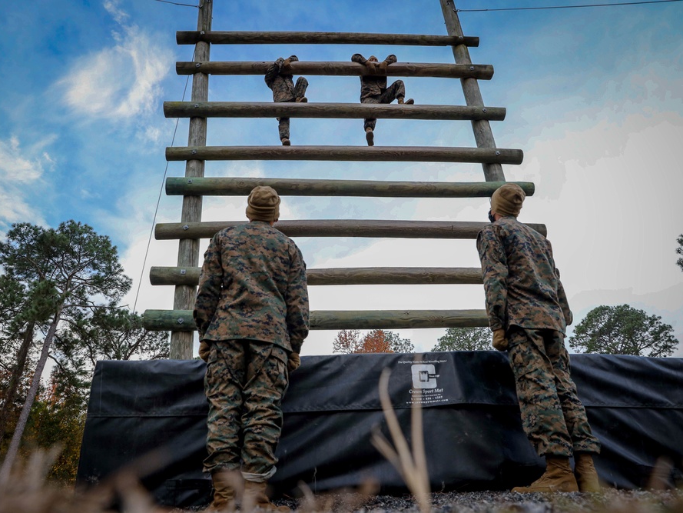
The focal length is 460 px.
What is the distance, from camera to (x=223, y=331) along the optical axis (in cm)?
302

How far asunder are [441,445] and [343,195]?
137 inches

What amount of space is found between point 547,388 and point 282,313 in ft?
6.07

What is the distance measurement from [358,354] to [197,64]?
535cm

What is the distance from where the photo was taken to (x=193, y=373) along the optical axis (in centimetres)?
339

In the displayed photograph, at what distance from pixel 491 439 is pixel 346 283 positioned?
8.24 ft

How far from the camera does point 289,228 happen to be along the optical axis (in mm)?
5595

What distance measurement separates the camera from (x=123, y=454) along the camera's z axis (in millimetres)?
3142

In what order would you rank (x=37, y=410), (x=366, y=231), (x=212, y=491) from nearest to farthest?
(x=212, y=491) < (x=366, y=231) < (x=37, y=410)

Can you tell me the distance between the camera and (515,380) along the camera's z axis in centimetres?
346

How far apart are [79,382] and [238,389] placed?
20.6 meters

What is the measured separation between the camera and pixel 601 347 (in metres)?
35.1

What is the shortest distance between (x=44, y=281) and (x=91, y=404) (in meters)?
19.1

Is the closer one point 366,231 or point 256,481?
point 256,481

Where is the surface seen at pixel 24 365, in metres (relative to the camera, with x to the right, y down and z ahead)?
(-13.87, 4.78, 19.81)

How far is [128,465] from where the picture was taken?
9.98 ft

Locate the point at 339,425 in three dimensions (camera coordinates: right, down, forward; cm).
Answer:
(-2, 124, 339)

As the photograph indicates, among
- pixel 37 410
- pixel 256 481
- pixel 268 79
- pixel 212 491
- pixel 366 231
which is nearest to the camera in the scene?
pixel 256 481

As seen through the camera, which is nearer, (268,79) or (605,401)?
(605,401)

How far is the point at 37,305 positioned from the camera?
17.9 meters

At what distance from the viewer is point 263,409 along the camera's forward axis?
2841 millimetres

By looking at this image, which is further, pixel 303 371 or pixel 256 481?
pixel 303 371

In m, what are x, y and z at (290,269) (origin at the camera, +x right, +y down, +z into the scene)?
(-0.39, 0.10, 3.46)
